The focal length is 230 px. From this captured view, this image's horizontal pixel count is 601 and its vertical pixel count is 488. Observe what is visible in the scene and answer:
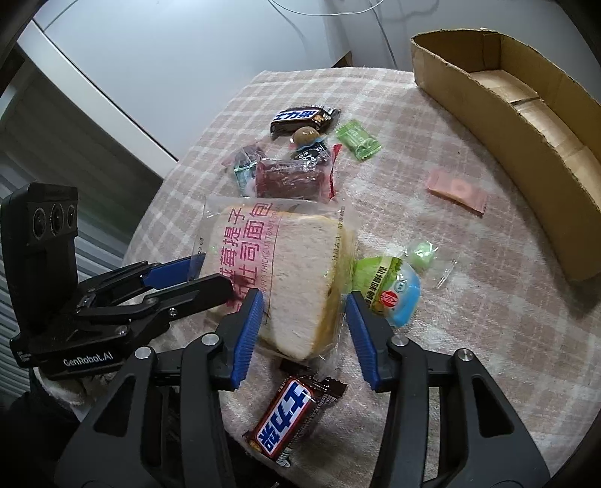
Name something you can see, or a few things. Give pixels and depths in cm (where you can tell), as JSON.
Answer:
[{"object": "green-blue jelly cup", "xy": [390, 293], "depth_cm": 11.1}, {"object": "open cardboard box", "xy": [526, 124]}, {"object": "pink sachet", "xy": [456, 189], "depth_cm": 13.7}]

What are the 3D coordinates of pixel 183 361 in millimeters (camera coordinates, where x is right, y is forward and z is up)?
(-39, 62, -41)

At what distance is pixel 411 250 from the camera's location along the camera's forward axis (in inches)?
5.42

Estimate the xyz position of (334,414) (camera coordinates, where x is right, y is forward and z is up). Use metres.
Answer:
(0.020, 0.110, -0.108)

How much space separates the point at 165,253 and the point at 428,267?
262 millimetres

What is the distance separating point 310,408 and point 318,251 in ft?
0.29

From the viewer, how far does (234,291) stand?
0.13 meters

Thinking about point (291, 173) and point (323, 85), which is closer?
point (291, 173)

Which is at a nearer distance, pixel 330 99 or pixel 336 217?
pixel 336 217

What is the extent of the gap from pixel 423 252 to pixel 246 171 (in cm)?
15.6

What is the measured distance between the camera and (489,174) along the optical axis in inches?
5.16

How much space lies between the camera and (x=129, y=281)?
0.458 ft

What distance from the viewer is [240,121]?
297 millimetres

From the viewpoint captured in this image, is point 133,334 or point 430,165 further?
point 430,165

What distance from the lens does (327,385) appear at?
11.0 centimetres

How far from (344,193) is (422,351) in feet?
0.44

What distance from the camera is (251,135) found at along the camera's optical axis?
0.880 ft

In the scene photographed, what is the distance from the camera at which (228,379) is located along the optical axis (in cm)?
6.1
